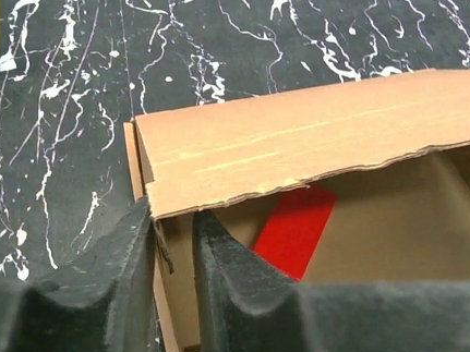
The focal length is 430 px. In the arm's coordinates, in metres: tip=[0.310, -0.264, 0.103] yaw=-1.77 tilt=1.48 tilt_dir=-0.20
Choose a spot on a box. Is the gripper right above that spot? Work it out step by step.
Box: pixel (434, 204)
Going straight down, the gripper lands at: (169, 293)
Offset right in the picture ≈ 0.156 m
Offset up in the picture ≈ 0.052 m
Picture right, in the arm's axes = (cos(yaw), sin(yaw)) = (cos(-1.77), sin(-1.77)) = (-0.198, -0.980)
Picture up, in the arm's axes = (-sin(yaw), cos(yaw)) = (0.980, -0.198)
Move = offset right × picture right + offset up × picture up = 0.156 × (-0.198, -0.980) + 0.052 × (0.980, -0.198) = (0.020, -0.163) m
New position = tip + move = (0.310, -0.264) + (0.020, -0.163) = (0.330, -0.427) m
Length of the move = √(0.020² + (-0.163)²) = 0.164 m
Lined up (within 0.02 m)? 0.164 ≥ 0.02, so no
